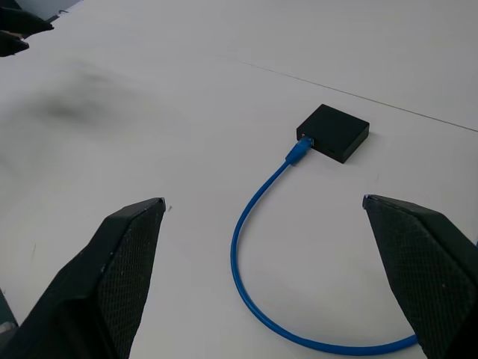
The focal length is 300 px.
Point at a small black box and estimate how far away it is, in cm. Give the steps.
Pixel: (337, 132)
Opposite edges: (307, 119), (358, 144)
Span in pixels = sqrt((358 - 307)**2 + (144 - 119)**2) = 57 px
True span ~ 5.3 cm
Depth = focal length * true span / span in pixels = 300 * 5.3 / 57 = 27.9 cm
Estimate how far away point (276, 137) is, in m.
0.300
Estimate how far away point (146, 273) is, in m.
0.082
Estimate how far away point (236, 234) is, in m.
0.238
